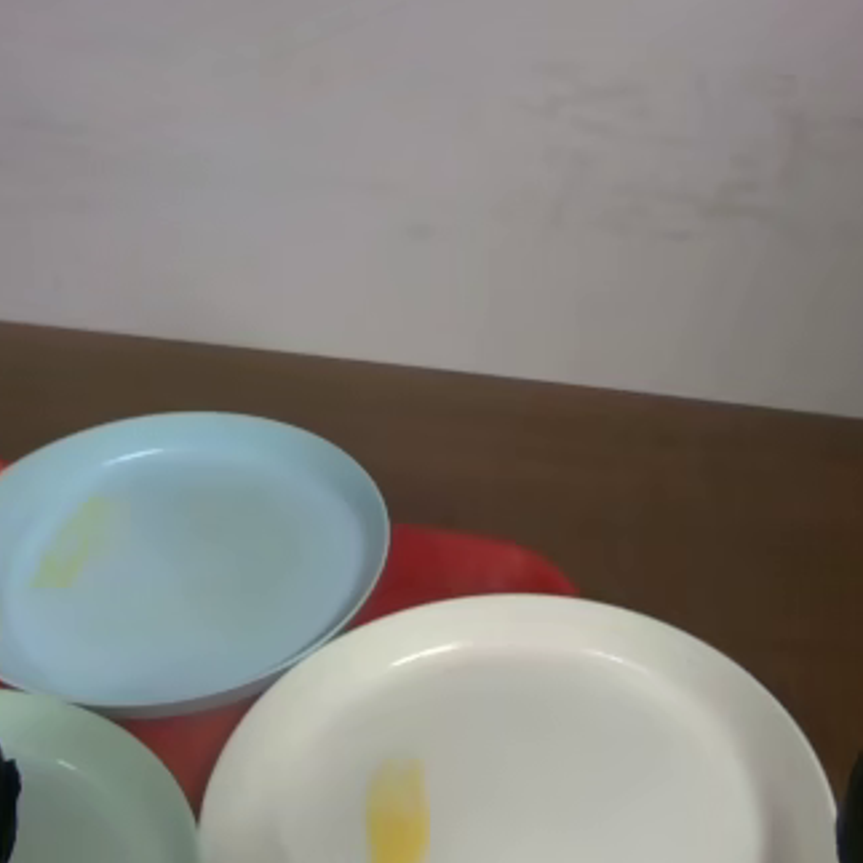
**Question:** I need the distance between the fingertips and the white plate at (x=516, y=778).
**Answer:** 8.1 in.

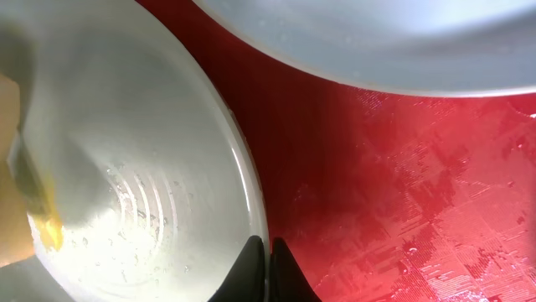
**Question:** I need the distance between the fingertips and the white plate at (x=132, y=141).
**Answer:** 2.8 in.

